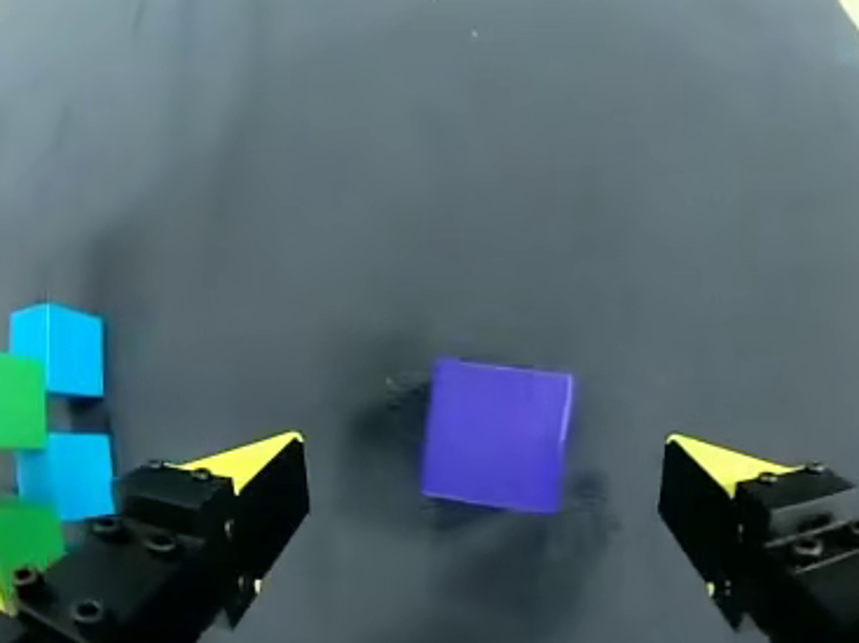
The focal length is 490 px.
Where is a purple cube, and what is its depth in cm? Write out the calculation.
Pixel: (497, 417)
Endpoints: (426, 428), (566, 443)
Size in the image = √((566 - 426)² + (443 - 428)²) = 141 px
Real size ≈ 3.0 cm
Depth = focal length · real size / size in the image = 490 · 3.0 / 141 = 10.4 cm
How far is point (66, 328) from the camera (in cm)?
12.5
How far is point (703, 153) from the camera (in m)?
0.146
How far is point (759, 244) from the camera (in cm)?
13.6
